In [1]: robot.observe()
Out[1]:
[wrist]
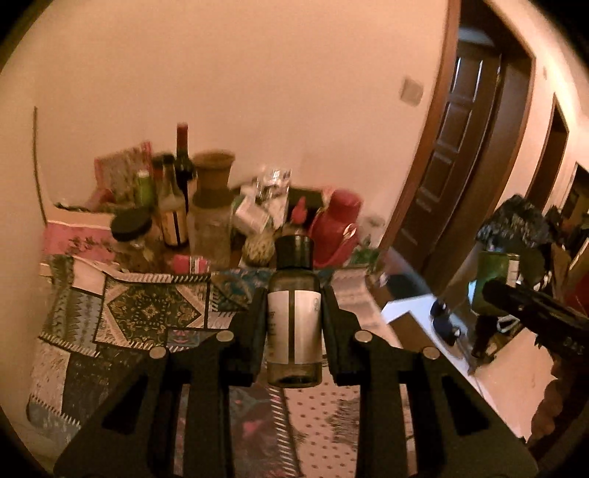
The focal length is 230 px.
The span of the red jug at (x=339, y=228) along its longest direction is 15.4 cm.
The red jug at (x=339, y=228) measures 9.9 cm across.
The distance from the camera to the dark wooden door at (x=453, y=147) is 118.7 cm.
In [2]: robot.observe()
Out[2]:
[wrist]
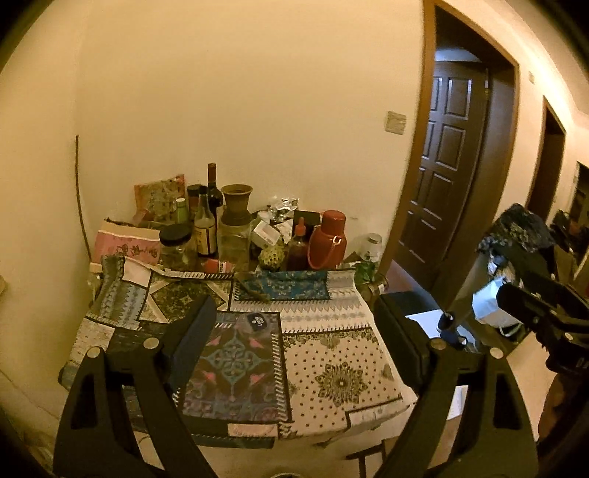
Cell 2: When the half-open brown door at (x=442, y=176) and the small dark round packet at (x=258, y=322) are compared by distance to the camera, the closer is the small dark round packet.
